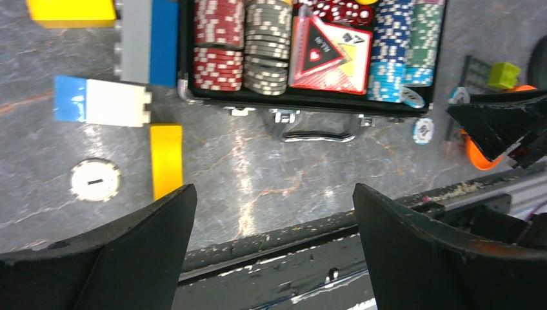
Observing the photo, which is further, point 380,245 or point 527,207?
point 527,207

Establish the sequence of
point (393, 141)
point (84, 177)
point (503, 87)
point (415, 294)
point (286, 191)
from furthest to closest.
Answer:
point (503, 87), point (393, 141), point (286, 191), point (84, 177), point (415, 294)

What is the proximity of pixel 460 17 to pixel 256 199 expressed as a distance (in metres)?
0.376

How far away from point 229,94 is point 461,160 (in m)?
0.399

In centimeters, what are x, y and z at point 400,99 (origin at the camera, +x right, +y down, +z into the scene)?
(13.6, -6.3, 30.8)

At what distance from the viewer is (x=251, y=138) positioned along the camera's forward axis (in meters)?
0.293

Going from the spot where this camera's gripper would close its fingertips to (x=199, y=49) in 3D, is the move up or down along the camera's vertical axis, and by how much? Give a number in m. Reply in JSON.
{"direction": "up", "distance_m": 0.103}

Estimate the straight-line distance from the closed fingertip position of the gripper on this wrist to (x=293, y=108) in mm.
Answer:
134

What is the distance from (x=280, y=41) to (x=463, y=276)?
0.719 ft

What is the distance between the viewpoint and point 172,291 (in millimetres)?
115

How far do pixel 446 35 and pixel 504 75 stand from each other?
0.363 ft

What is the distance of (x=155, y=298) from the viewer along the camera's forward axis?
0.098 metres

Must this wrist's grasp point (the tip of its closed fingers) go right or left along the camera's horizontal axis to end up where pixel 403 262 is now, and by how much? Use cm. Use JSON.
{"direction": "right", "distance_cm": 4.3}

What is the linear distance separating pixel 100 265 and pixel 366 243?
103mm

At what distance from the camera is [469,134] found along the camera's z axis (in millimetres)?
321

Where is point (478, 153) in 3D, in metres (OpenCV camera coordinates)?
(0.303, -0.004, 0.418)

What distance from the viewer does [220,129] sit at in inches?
10.96

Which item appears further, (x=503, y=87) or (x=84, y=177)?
(x=503, y=87)

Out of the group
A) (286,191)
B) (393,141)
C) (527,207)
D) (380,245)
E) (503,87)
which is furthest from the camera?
(527,207)

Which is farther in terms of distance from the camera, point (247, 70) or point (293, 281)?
point (293, 281)

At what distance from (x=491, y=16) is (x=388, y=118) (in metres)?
0.247

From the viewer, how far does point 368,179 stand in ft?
1.216

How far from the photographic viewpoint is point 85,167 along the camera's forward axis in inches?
9.29

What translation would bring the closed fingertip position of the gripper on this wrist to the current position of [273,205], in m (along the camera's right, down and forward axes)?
(-0.003, 0.038, 0.170)

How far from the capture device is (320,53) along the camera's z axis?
26.4cm

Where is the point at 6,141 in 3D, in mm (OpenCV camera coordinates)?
(-208, -11, 213)

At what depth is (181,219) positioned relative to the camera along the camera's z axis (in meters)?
0.125
